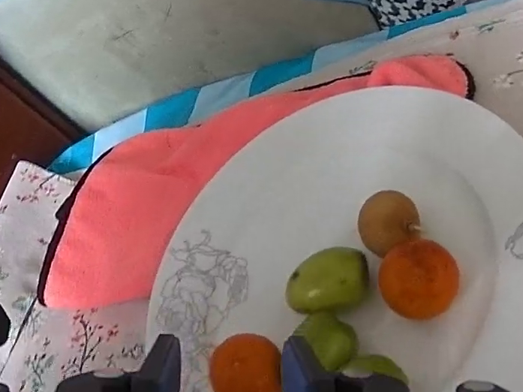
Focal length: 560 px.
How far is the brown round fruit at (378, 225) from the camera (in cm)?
23.5
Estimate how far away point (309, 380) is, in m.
0.101
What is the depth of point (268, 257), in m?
0.280
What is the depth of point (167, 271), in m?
0.303
